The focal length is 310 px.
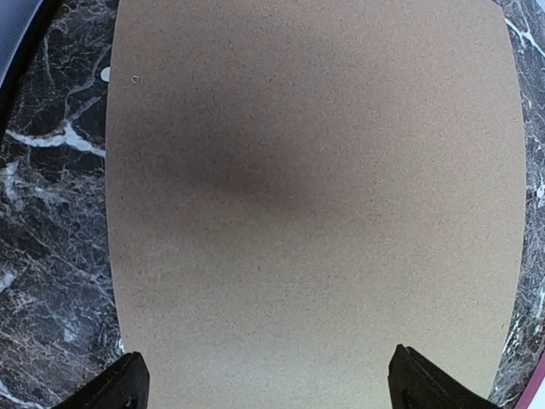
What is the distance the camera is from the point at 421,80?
0.551ft

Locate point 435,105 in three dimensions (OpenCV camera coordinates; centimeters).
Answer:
(10.6, -6.4, 17.2)

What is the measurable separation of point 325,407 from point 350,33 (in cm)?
22.7

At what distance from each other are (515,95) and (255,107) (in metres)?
0.23

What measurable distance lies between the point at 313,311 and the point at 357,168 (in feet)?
0.26

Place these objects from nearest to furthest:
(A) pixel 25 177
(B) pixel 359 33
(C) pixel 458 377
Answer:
1. (A) pixel 25 177
2. (B) pixel 359 33
3. (C) pixel 458 377

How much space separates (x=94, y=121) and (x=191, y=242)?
2.94 inches

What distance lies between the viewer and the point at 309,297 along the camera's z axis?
0.15m

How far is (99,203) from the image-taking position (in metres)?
0.13

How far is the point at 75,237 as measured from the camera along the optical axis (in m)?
0.12

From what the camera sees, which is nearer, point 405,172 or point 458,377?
point 405,172

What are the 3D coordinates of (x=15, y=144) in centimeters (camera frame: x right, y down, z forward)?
(-12.8, -3.1, 11.3)

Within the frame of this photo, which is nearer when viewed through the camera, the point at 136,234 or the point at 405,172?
the point at 136,234

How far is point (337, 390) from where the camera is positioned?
0.16 metres

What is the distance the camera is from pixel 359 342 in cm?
16.5

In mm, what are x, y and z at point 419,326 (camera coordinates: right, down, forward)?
(98, 80, 177)

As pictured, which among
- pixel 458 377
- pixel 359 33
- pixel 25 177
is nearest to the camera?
pixel 25 177

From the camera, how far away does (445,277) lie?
7.08 inches

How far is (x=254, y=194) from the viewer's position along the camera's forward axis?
146 millimetres

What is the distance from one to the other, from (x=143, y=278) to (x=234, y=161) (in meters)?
0.07

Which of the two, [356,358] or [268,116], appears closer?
[268,116]

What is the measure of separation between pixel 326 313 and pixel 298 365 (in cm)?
3.4

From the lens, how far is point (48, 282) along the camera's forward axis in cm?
12.2
